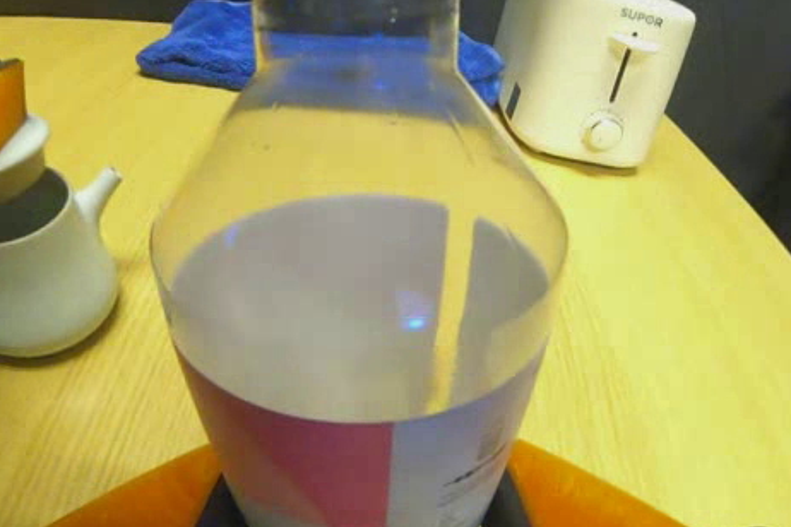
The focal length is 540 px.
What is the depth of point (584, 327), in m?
0.263
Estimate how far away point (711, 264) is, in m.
0.323
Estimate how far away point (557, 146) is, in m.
0.401
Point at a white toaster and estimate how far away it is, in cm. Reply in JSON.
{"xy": [594, 35], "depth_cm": 34.0}
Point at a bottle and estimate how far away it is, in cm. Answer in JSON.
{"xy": [358, 240], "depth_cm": 6.6}
